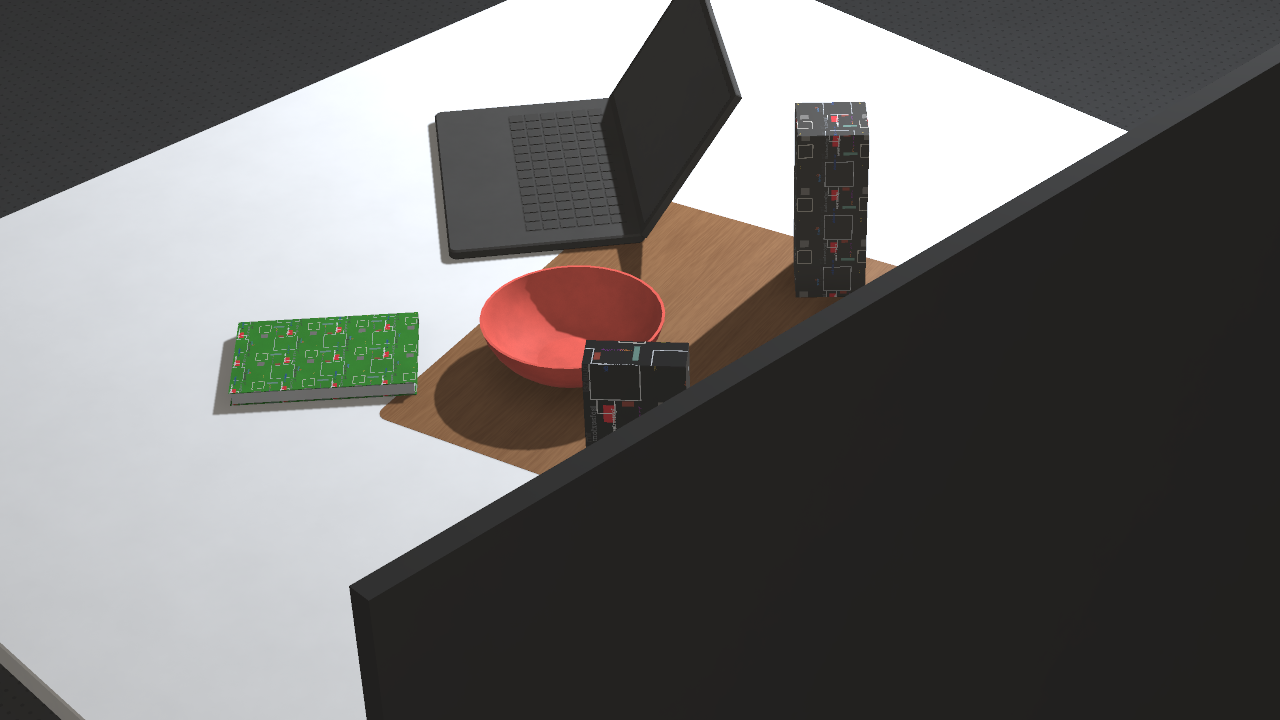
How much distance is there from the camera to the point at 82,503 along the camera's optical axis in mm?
2229

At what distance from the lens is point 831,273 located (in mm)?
2464

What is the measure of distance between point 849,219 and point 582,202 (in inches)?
13.77

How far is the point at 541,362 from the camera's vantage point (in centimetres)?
239.1

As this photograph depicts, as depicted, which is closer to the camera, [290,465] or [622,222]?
[290,465]

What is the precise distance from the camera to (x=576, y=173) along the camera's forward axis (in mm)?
2684

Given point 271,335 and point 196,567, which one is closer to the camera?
point 196,567

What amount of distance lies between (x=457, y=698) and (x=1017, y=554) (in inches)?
25.47

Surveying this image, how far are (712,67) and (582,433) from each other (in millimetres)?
501

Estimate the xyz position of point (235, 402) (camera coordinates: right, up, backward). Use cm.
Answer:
(-40.6, -4.3, -235.2)

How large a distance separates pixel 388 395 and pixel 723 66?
53.1 centimetres

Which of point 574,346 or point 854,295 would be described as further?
point 574,346

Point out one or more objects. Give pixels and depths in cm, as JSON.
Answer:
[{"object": "book", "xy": [325, 359], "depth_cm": 238.7}, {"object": "laptop", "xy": [589, 149], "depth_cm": 272.8}]

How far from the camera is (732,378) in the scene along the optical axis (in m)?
1.630

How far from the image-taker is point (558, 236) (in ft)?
8.448

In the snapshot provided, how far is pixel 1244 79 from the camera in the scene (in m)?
1.962

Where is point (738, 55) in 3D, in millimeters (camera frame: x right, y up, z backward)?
(124, 382, -2938)

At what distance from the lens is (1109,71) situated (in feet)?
14.395
